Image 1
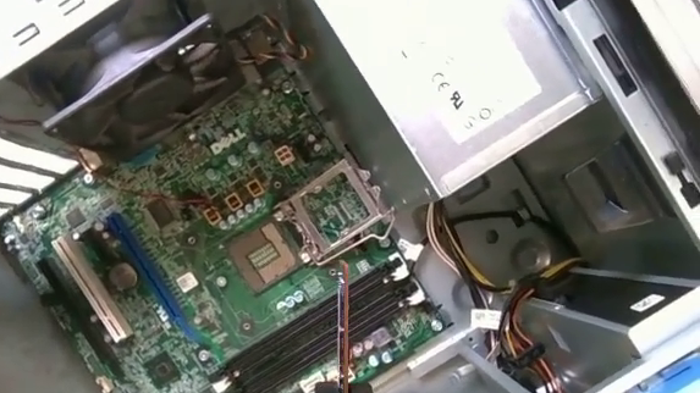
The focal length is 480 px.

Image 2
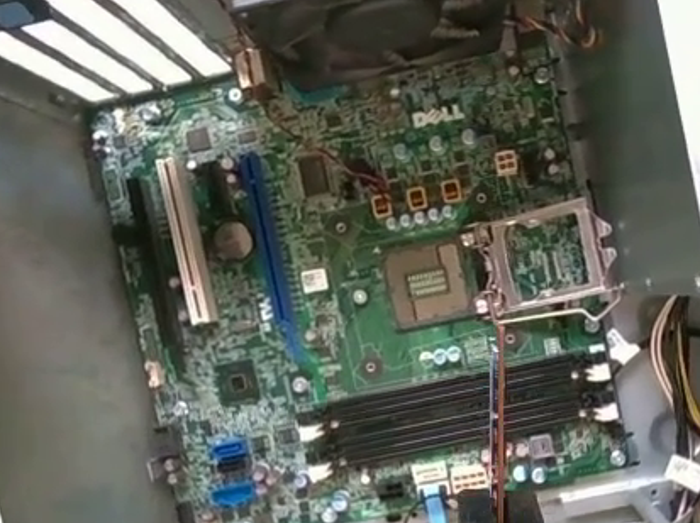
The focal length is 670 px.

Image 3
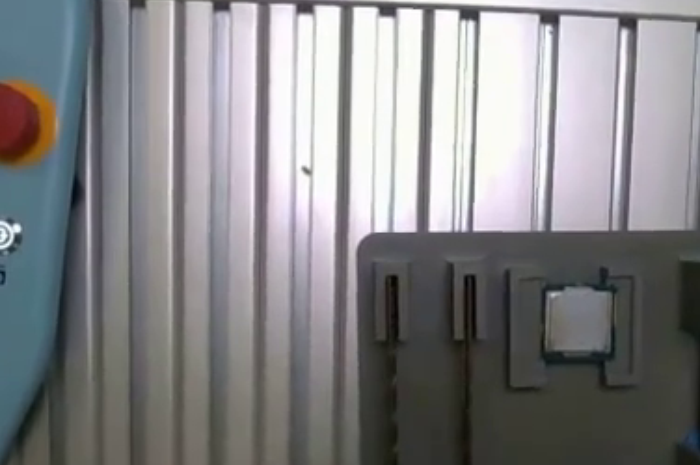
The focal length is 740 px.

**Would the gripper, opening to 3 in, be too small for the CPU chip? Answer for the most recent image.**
no

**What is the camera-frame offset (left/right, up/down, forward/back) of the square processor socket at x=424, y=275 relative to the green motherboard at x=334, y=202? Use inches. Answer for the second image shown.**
2 in right, then 1 in down, then 0 in forward

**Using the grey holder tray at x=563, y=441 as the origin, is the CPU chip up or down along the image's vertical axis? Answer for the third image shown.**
up

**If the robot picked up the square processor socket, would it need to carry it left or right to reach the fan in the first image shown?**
left

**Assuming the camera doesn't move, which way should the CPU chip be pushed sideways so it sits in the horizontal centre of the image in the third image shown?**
left

